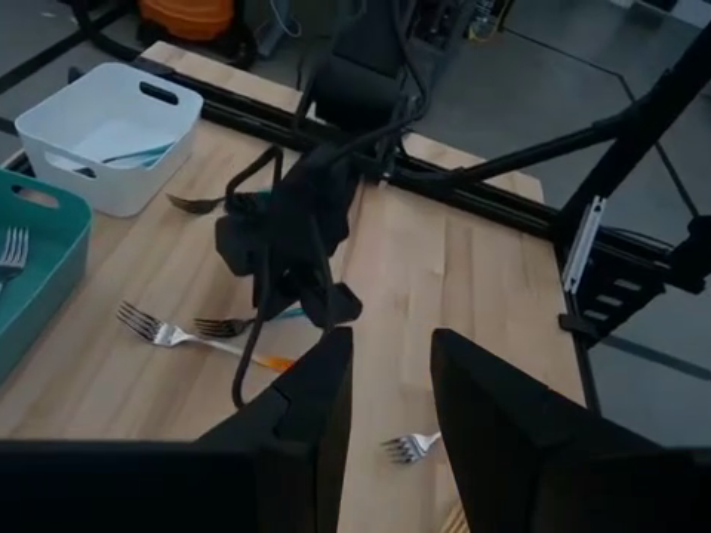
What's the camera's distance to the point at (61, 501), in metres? 0.035
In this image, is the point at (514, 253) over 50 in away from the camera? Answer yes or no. No
